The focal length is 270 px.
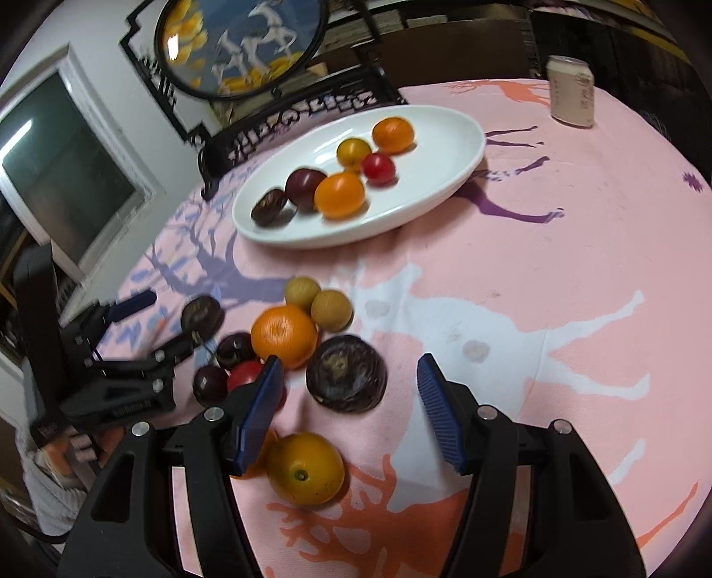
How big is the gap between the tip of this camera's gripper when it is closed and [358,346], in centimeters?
1.0

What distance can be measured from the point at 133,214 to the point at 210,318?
1318 mm

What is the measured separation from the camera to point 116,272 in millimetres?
901

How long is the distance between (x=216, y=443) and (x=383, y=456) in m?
0.080

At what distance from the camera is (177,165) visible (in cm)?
107.1

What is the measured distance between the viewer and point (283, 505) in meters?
0.108

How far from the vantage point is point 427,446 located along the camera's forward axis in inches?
4.20

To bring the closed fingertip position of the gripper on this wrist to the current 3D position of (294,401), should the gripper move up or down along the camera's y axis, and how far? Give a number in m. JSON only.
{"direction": "down", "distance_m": 0.027}

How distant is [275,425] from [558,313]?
0.170 m

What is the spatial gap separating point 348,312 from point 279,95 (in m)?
0.425

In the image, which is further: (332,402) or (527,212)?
(527,212)

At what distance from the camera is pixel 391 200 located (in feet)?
0.691

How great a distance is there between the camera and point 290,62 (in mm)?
329

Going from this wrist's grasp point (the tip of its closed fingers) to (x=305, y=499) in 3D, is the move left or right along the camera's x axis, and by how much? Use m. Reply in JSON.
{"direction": "left", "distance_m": 0.020}

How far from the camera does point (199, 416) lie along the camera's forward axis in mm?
70

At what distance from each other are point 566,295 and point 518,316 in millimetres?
35

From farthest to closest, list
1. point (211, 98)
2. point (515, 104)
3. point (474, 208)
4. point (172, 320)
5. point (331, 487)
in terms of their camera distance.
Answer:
point (211, 98) → point (515, 104) → point (172, 320) → point (474, 208) → point (331, 487)

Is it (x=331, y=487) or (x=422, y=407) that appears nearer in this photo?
(x=331, y=487)

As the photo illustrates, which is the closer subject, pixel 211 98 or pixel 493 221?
pixel 493 221

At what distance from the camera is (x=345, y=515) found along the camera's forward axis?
97 millimetres

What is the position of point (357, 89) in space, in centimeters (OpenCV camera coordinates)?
(0.8, -34.8, 38.1)

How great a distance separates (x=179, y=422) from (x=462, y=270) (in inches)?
9.11

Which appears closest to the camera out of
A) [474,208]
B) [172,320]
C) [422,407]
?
[422,407]

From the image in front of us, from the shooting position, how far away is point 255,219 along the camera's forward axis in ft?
0.758

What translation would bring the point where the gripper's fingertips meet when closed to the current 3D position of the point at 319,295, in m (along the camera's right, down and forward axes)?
(-0.020, -0.034, 0.029)

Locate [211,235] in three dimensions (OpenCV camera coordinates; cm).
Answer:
(-18.6, -7.3, 32.3)

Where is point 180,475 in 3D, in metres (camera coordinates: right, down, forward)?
(-0.124, 0.133, 0.133)
